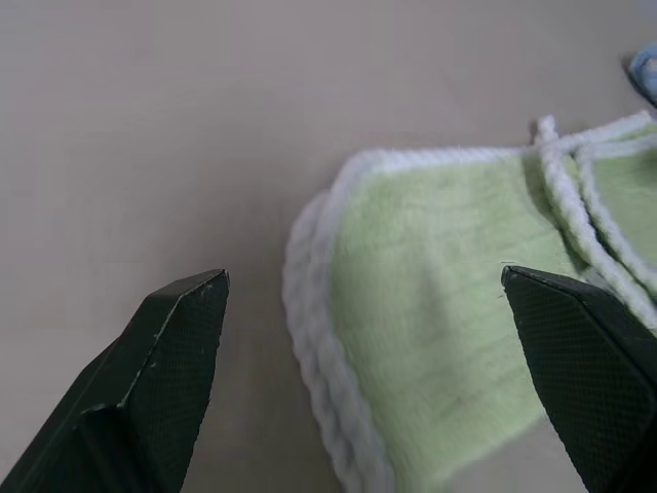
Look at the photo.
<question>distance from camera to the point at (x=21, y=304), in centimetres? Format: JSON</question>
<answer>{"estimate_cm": 10.9}</answer>
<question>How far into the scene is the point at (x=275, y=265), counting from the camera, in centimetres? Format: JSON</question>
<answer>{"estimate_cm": 14.5}</answer>
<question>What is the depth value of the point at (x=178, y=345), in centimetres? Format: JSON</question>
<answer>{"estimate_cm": 7.0}</answer>
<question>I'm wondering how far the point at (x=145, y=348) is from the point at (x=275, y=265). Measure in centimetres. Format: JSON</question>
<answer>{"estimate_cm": 8.4}</answer>
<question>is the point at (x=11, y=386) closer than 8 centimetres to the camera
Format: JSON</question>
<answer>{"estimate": false}</answer>
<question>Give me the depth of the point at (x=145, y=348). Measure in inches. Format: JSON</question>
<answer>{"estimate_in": 2.4}</answer>
